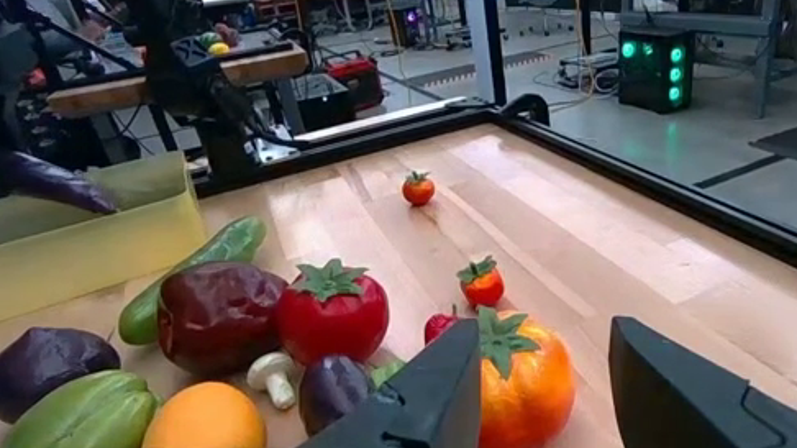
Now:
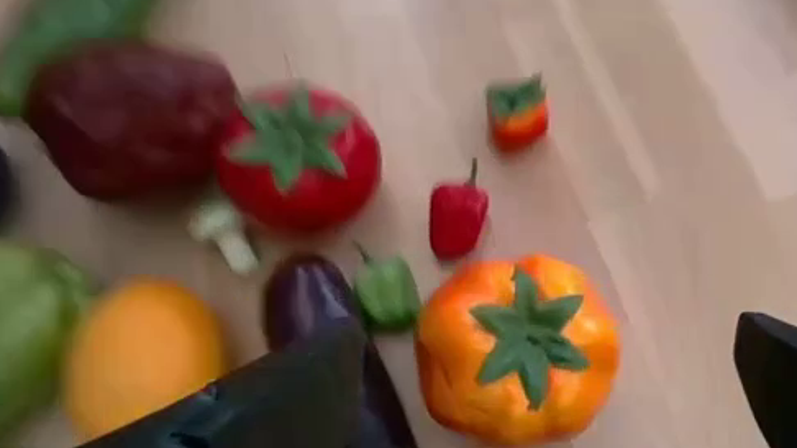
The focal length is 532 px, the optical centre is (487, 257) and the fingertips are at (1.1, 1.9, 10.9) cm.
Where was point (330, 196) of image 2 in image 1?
[353, 310]
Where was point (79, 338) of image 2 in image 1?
[158, 417]
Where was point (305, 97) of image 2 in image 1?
[338, 264]
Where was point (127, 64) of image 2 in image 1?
[231, 265]
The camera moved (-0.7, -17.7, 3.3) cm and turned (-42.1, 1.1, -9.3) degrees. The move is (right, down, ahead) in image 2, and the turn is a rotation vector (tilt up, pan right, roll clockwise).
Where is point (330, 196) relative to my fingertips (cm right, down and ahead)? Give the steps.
Match in image 1: (353, 310)
Lens distortion: small
Without the rotation = (353, 310) rotated by (42.1, -1.1, 9.3) degrees = (336, -168)
Disparity in y = -168 − 196 = -364 px
Pixels from centre = -168 − 257 = -425 px
Depth = (focal length × move down − pixels from centre × move ahead) ÷ disparity = (532 × (-17.7) − (-425) × 3.3) ÷ (-364) = (-9416.4 − (-1402.5)) ÷ (-364) = -8013.9 ÷ (-364) = 22.0 cm
Right of the camera = (x − centre x) × depth ÷ focal length = (330 − 487) × 22.0 ÷ 532 = -6.5 cm
Down from the camera = (y − centre y) × depth ÷ focal length = (196 − 257) × 22.0 ÷ 532 = -2.5 cm
Offset = (right, down, depth) − fingertips = (-6.5, -2.5, 22.0) − (1.1, 1.9, 10.9) = (-7.6, -4.4, 11.1) cm
Would the fingertips close on that exact spot? no
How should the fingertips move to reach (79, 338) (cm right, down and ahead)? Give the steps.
Match in image 1: (158, 417)
Lens distortion: small
Without the rotation = (158, 417) rotated by (42.1, -1.1, 9.3) degrees = (121, -61)
Disparity in y = -61 − 338 = -399 px
Pixels from centre = -61 − 257 = -318 px
Depth = (focal length × move down − pixels from centre × move ahead) ÷ disparity = (532 × (-17.7) − (-318) × 3.3) ÷ (-399) = (-9416.4 − (-1049.4)) ÷ (-399) = -8367 ÷ (-399) = 21.0 cm
Right of the camera ≈ -16.3 cm
Down from the camera ≈ 3.3 cm
Offset = (right, down, depth) − fingertips = (-16.3, 3.3, 21.0) − (1.1, 1.9, 10.9) = (-17.4, 1.4, 10.1) cm
Would the fingertips close on that exact spot? no
